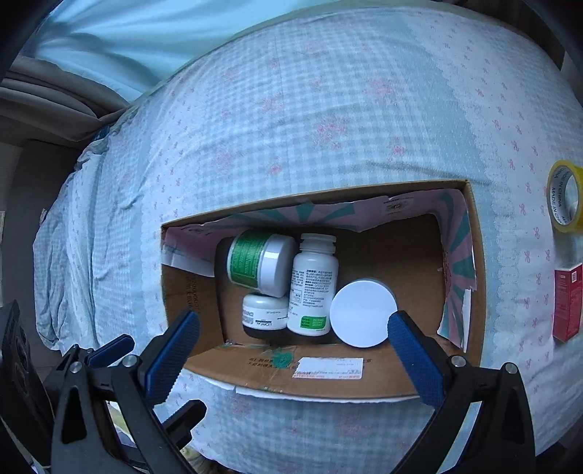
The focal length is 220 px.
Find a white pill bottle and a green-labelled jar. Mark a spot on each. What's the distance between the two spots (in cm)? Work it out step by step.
White pill bottle: at (313, 286), depth ≈ 21.4 cm
Green-labelled jar: at (257, 263), depth ≈ 21.3 cm
Difference in the image plane ≈ 5.9 cm
Depth difference = 21.4 - 21.3 = 0.1 cm
Distance = √(difference in the image plane² + depth difference²) = √(5.9² + 0.1²) = 5.9 cm
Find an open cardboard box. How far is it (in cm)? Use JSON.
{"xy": [328, 376], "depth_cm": 17.8}
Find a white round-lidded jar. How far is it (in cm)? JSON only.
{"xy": [363, 313], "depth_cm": 19.9}
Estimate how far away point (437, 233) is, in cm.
20.6
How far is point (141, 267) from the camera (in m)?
0.386
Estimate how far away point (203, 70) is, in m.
0.362
